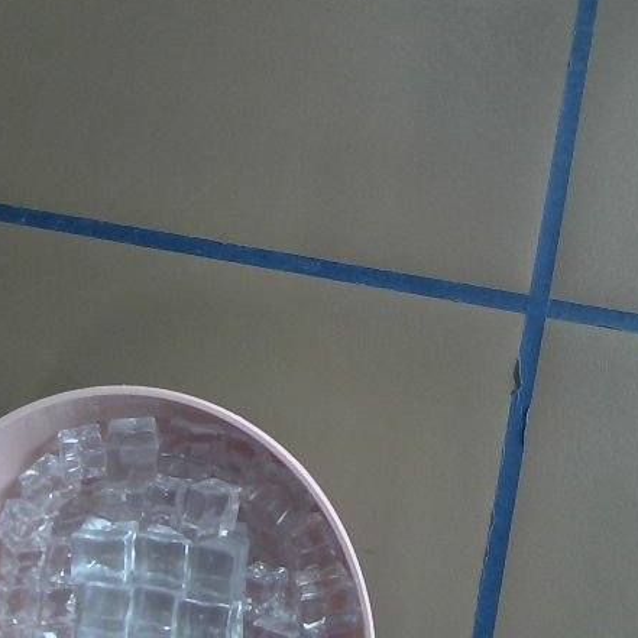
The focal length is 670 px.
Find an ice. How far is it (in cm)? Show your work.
Pixel: (100, 544)
Edge pixels: (71, 550), (132, 550)
Apparent size = 132 − 71 = 61 px
True size ≈ 2.8 cm
Distance = focal length × true size / apparent size = 670 × 2.8 / 61 = 30.8 cm
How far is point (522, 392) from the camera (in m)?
0.346
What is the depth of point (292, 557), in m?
0.298
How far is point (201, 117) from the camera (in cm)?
37.9
